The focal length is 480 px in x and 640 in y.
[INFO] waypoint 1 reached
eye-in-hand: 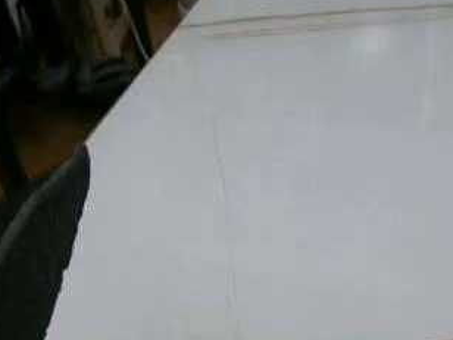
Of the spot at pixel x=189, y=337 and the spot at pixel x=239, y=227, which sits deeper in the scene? spot at pixel x=239, y=227
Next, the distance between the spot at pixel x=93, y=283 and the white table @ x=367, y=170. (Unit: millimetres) 213
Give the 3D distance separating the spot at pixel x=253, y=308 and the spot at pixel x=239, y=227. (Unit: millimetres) 60
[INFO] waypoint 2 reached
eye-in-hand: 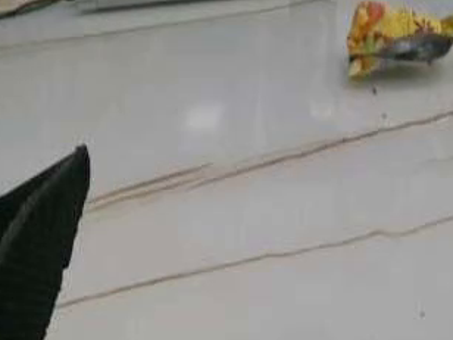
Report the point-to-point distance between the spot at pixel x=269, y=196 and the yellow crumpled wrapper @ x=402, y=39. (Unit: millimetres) 177
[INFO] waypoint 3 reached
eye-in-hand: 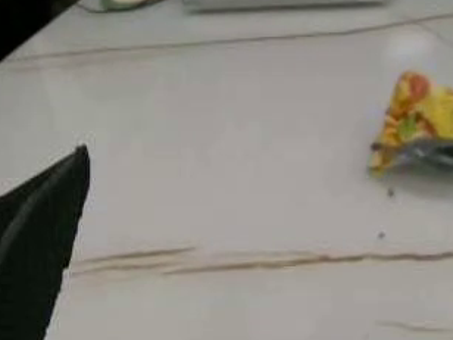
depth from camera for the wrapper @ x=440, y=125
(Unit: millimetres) 357
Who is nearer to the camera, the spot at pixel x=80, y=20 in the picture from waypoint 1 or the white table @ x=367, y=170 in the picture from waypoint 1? white table @ x=367, y=170 in the picture from waypoint 1
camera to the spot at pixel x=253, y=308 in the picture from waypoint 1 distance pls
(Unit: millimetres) 303
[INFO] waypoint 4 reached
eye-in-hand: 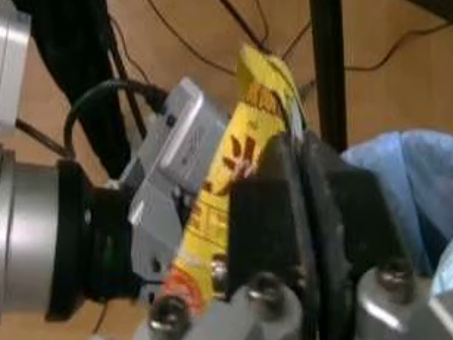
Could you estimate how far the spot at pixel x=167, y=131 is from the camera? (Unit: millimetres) 261
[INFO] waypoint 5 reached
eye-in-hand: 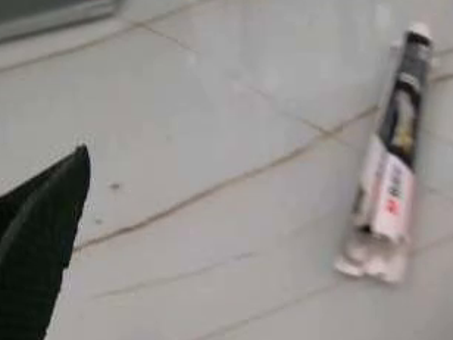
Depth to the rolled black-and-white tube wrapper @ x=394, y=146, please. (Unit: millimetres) 306
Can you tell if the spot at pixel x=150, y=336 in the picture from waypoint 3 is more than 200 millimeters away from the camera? Yep
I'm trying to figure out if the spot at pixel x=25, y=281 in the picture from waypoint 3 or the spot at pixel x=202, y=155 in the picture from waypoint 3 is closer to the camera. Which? spot at pixel x=25, y=281 in the picture from waypoint 3
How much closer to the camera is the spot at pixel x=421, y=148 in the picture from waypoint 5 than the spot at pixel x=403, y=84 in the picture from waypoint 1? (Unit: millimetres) 94
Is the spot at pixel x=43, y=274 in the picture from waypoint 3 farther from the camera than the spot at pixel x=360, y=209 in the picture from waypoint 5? Nope
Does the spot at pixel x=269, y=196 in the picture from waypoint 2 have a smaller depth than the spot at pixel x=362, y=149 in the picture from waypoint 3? Yep
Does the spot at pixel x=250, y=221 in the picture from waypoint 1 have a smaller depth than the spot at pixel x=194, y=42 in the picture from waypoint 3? Yep
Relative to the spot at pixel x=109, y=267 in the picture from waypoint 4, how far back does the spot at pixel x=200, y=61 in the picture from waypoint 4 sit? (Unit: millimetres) 1548
